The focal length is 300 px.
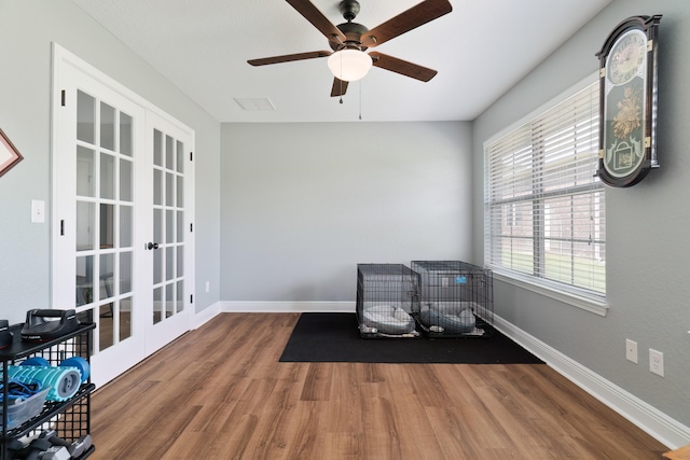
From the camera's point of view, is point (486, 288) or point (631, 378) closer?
point (631, 378)

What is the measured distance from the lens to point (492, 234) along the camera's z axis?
11.5 feet

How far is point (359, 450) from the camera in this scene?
4.93 feet

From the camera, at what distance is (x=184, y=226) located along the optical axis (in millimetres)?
3143

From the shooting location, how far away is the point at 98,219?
82.3 inches

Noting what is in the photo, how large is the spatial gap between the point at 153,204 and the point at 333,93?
183 centimetres

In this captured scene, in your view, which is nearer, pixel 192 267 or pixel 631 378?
pixel 631 378

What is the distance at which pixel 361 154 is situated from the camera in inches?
155

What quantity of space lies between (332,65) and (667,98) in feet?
5.80

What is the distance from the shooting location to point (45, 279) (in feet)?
5.61

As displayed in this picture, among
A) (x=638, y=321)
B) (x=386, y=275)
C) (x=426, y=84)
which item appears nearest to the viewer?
(x=638, y=321)

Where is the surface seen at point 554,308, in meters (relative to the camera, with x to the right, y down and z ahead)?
(1.64, 0.62, 2.36)

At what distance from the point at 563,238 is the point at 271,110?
317 cm

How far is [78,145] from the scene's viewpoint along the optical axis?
1.92 m

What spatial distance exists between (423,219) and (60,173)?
3442 millimetres

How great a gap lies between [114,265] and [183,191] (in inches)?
44.3

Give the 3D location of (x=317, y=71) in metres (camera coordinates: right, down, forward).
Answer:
(-0.24, -1.38, 2.62)

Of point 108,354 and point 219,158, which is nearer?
point 108,354

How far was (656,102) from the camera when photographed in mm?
1548

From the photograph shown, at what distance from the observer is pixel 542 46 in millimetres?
2291

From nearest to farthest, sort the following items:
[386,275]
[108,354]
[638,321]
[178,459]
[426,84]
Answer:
1. [178,459]
2. [638,321]
3. [108,354]
4. [426,84]
5. [386,275]

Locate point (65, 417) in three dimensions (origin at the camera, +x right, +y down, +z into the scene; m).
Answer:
(-1.40, 0.94, 1.51)

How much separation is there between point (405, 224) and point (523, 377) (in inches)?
83.8
